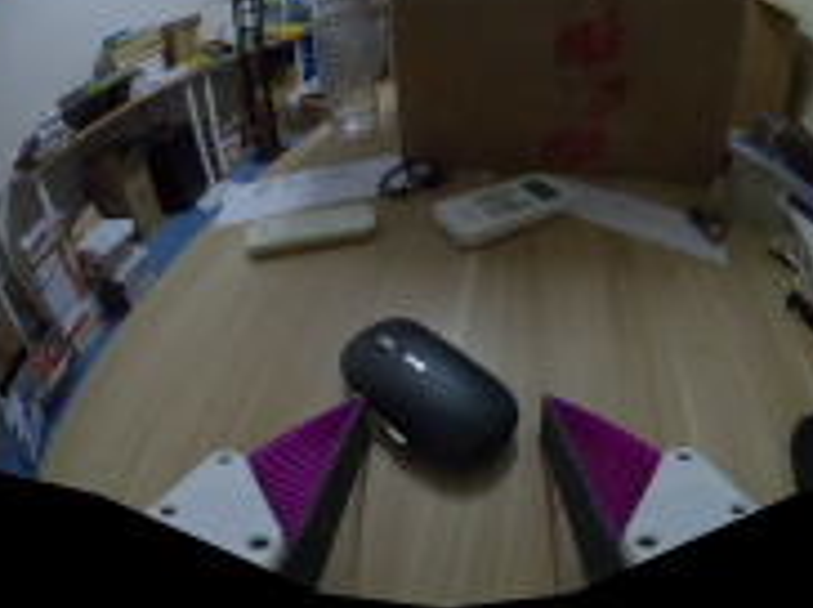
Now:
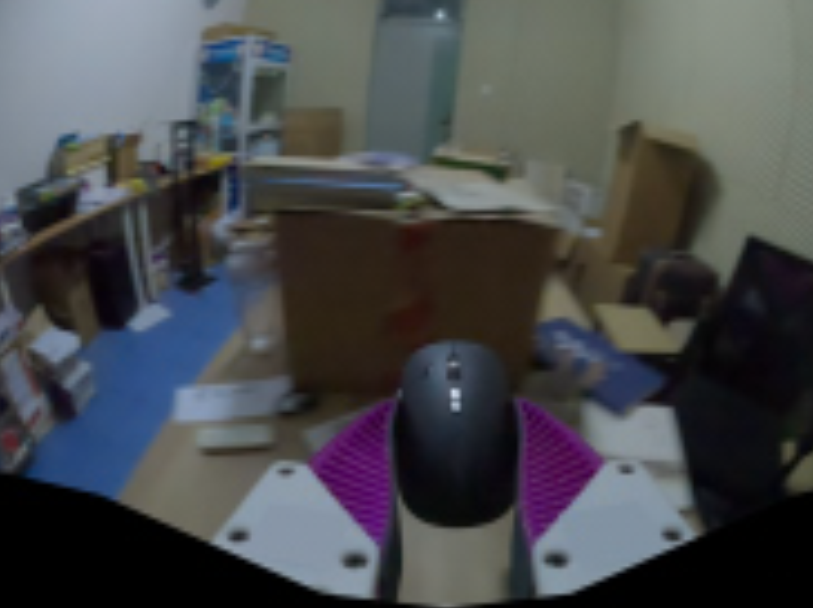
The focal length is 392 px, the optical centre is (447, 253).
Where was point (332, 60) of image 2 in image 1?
out of view
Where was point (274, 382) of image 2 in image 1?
[378, 162]
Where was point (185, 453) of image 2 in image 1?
[221, 265]
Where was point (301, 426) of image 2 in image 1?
[422, 203]
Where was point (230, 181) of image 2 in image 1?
[304, 51]
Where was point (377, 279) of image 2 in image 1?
out of view
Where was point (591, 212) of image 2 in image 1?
hidden
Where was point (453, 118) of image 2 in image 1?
out of view
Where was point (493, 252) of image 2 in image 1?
out of view
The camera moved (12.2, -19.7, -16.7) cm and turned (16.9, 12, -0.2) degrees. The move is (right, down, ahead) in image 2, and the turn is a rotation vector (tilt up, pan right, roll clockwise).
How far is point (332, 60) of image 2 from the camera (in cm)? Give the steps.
Same point in image 1: out of view, so can't triangulate
Depth by eye ≈ 340.0 cm
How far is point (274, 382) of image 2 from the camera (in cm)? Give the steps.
Same point in image 1: (378, 162)
Lens distortion: too large to triangulate
Depth by eye ≈ 60.2 cm
